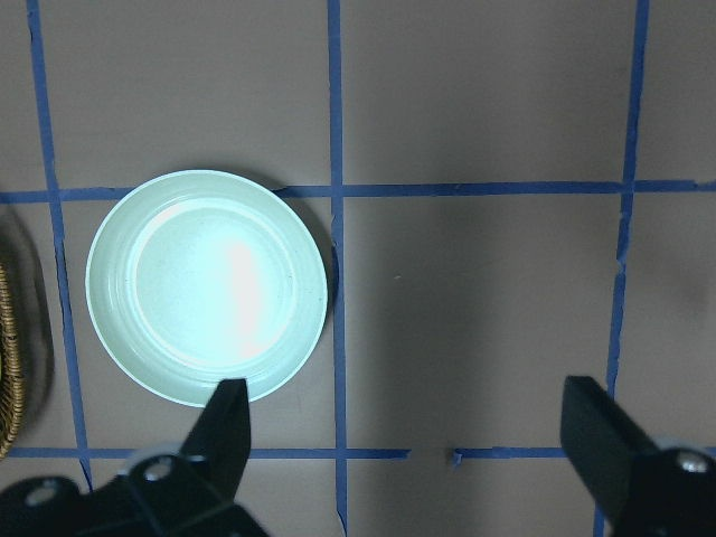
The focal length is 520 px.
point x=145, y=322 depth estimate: 44.6 centimetres
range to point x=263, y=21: 40.7 centimetres
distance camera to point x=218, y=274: 44.0 centimetres
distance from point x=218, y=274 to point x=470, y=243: 21.2 centimetres
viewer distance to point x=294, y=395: 46.5 centimetres
